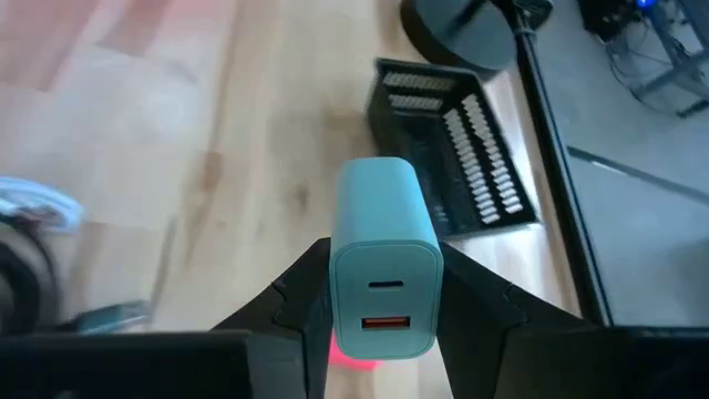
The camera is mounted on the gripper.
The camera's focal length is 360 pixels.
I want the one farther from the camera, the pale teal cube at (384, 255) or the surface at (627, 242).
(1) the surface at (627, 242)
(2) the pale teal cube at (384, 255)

(1)

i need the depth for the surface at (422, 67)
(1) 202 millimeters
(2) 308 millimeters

(2)

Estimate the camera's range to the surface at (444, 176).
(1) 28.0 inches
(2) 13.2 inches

(2)

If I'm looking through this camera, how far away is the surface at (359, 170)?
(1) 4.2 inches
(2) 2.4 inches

(1)

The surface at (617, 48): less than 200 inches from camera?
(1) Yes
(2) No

(1)

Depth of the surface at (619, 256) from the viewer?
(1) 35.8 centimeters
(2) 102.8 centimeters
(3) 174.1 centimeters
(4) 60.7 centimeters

(3)

